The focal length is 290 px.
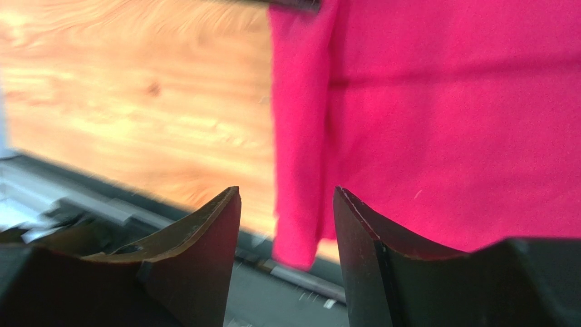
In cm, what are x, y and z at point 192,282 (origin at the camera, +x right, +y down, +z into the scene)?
(-2.5, 3.2, 7.8)

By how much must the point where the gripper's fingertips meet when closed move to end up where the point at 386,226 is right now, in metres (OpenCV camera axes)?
(0.033, 0.003, -0.056)

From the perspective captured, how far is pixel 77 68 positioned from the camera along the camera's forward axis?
0.343 m

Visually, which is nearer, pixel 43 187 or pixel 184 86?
pixel 184 86

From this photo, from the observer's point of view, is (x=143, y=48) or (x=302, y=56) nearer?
(x=302, y=56)

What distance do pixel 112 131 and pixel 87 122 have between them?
4.9 centimetres

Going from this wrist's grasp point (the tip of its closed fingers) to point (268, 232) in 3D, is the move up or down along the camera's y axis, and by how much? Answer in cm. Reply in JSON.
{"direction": "down", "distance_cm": 4.4}

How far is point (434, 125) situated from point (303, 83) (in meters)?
0.087

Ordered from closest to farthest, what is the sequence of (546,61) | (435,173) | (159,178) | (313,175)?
1. (546,61)
2. (435,173)
3. (313,175)
4. (159,178)

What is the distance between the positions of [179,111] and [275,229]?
14.4 centimetres

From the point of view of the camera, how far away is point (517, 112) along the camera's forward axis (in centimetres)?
15.6

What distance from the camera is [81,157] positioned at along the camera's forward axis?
0.375 metres

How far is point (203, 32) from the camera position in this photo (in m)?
0.250

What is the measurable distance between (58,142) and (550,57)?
1.669ft

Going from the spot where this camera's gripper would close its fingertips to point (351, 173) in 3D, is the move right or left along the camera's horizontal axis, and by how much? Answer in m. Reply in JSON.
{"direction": "right", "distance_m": 0.046}

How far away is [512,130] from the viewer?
15.9cm

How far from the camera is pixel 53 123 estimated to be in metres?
0.391

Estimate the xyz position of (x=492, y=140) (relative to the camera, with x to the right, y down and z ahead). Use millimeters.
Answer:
(116, -12, 164)

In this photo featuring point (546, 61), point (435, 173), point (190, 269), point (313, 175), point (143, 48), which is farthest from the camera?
point (143, 48)

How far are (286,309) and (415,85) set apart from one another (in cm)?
21.3

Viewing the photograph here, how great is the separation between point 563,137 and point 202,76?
252 mm

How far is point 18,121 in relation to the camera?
43.5 cm

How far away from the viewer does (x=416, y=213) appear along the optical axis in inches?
7.56

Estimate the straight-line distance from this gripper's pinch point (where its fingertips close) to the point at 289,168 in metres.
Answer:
0.066

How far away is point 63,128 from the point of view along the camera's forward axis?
38.2 cm

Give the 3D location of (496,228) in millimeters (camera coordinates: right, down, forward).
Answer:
(124, 39, 171)

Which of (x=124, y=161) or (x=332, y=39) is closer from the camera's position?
(x=332, y=39)
